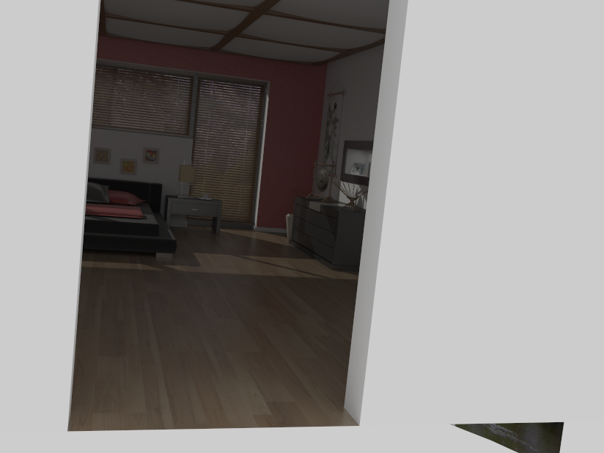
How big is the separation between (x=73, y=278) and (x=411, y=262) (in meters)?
1.38

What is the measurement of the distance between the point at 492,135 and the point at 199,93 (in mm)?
6629

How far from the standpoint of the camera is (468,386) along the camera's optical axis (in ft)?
9.73

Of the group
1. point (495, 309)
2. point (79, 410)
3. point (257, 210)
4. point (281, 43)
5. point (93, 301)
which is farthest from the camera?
point (257, 210)

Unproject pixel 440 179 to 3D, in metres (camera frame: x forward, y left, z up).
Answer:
(2.79, -0.60, 0.20)

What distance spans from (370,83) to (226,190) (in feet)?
8.97

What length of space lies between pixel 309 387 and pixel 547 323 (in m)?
1.18

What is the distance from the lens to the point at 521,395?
3053 mm

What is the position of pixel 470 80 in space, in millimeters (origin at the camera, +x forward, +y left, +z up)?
(2765, -717, 624)

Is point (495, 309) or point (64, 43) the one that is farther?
point (495, 309)

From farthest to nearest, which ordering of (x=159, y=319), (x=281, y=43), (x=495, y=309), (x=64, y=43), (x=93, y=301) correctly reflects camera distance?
(x=281, y=43) → (x=93, y=301) → (x=159, y=319) → (x=495, y=309) → (x=64, y=43)

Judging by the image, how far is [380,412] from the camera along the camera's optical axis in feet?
9.38

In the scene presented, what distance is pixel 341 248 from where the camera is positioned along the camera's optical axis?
263 inches

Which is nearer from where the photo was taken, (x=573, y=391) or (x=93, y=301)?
(x=573, y=391)

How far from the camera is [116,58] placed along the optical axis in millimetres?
8367

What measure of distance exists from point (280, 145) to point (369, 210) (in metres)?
6.35

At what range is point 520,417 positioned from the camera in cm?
307

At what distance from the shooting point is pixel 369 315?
9.25 feet

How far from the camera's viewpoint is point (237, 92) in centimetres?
905

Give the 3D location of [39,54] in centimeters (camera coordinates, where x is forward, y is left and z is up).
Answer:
(229, 93, 61)

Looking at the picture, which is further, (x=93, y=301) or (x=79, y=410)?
(x=93, y=301)

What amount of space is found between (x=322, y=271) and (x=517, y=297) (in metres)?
3.63

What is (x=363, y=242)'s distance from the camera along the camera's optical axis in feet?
9.60
